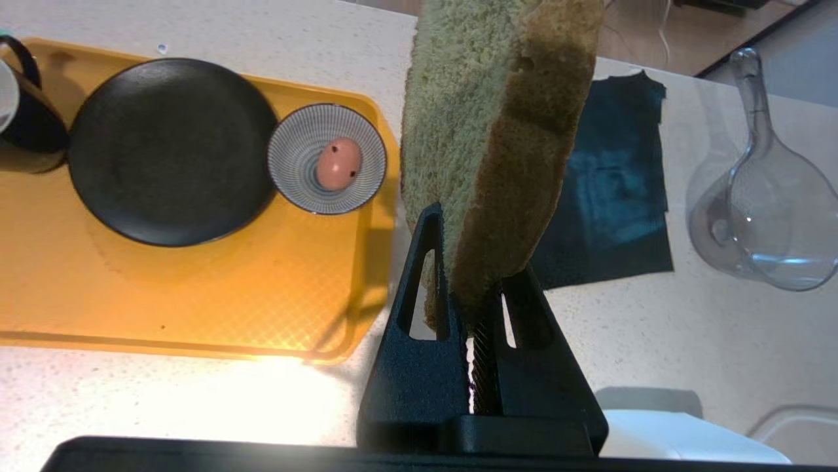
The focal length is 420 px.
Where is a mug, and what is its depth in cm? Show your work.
Position in the image: (33, 130)
Edges: (34, 59), (34, 172)
Apparent span = 172 − 59 = 113 px
Physical span ≈ 10.6 cm
Depth = focal length × physical span ÷ apparent span = 420 × 10.6 ÷ 113 = 39.4 cm
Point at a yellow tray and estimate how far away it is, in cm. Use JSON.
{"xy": [275, 290], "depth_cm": 42.6}
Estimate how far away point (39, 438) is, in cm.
37.8
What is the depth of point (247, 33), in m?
0.443
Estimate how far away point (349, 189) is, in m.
0.411
